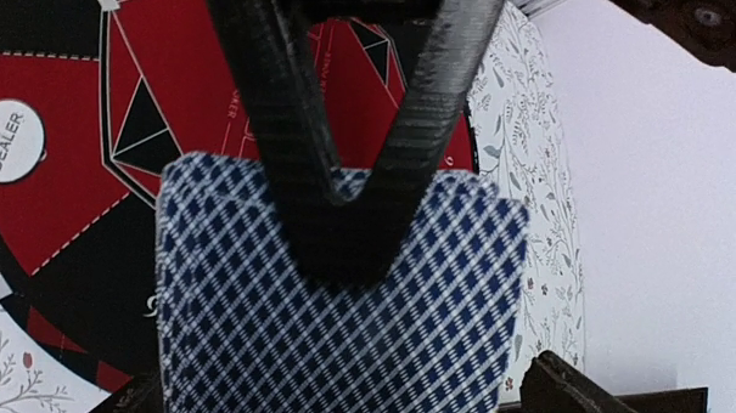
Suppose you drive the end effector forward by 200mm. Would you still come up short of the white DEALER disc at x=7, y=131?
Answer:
no
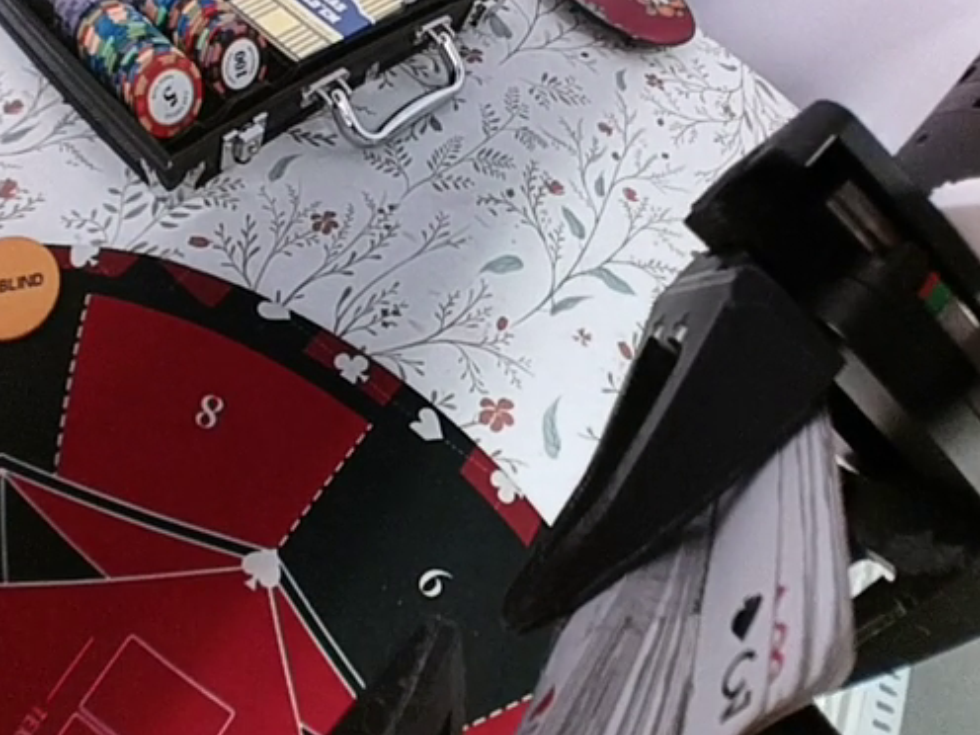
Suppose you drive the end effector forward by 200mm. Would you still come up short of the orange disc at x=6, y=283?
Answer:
no
